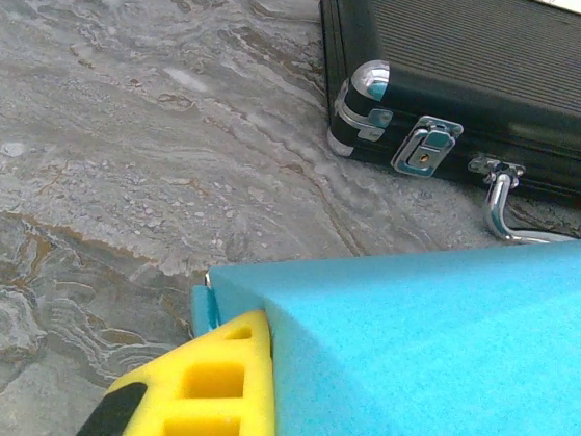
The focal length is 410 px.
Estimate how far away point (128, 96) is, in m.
0.251
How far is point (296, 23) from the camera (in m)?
0.367
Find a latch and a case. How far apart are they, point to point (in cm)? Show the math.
Latch: at (426, 145), depth ≈ 22.9 cm
Case: at (461, 79), depth ≈ 22.9 cm
Difference in the image plane ≈ 4.2 cm
Depth difference = 22.9 - 22.9 = 0.0 cm
Total distance = √(difference in the image plane² + depth difference²) = √(4.2² + 0.0²) = 4.2 cm
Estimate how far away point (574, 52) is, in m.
0.303
